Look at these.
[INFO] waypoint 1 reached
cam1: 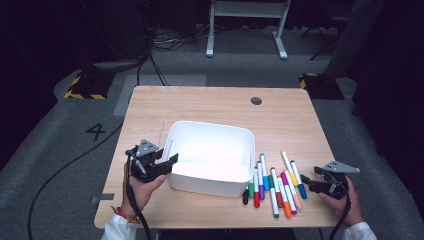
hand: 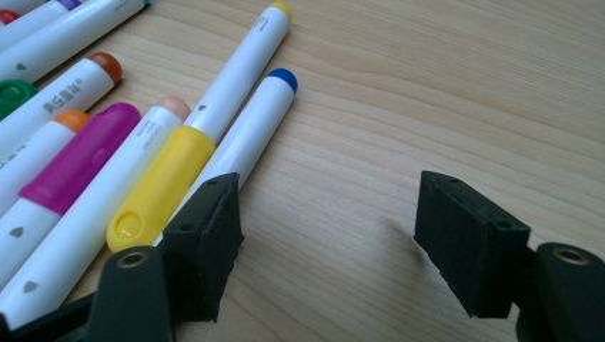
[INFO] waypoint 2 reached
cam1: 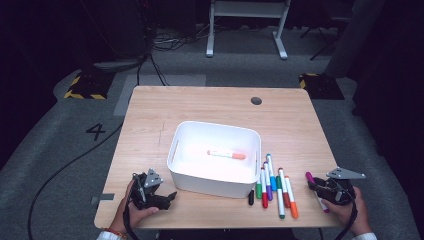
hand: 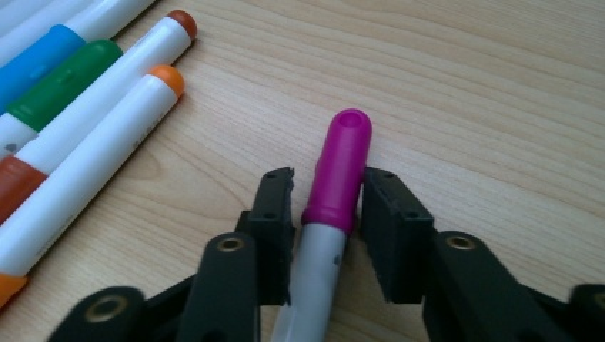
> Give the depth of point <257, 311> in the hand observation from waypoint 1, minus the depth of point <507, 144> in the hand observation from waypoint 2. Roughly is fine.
-3 centimeters.
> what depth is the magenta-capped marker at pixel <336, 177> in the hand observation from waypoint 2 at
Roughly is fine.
9 centimeters.
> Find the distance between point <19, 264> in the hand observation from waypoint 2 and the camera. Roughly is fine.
10 centimeters.
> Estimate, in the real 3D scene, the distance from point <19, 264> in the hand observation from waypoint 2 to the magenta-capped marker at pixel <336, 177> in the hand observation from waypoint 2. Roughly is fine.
10 centimeters.
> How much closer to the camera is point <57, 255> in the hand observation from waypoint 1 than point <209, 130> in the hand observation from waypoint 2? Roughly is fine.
4 centimeters.
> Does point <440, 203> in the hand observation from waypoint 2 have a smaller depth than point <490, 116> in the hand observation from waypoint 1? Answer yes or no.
Yes.
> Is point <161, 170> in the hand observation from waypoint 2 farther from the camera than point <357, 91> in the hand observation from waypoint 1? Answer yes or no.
No.
